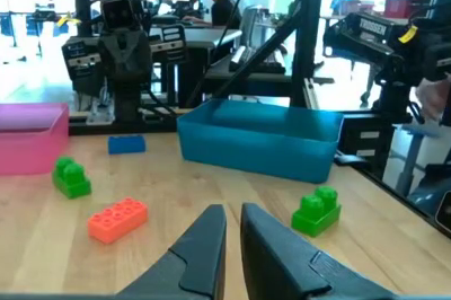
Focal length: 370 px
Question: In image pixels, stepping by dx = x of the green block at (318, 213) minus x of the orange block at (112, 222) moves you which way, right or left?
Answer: right

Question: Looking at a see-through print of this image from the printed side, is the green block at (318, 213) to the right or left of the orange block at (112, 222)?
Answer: right

